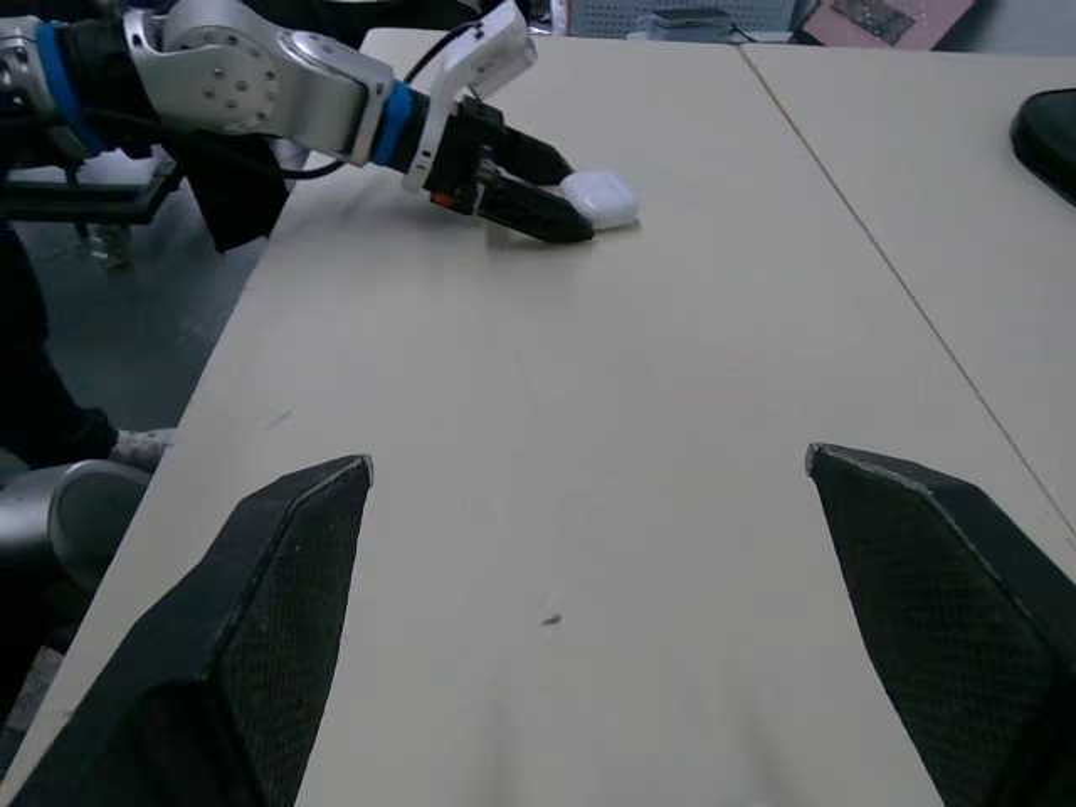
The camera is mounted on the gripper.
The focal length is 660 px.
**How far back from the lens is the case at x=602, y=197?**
roughly 17.0 inches

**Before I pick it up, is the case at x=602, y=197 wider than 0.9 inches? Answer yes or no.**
yes

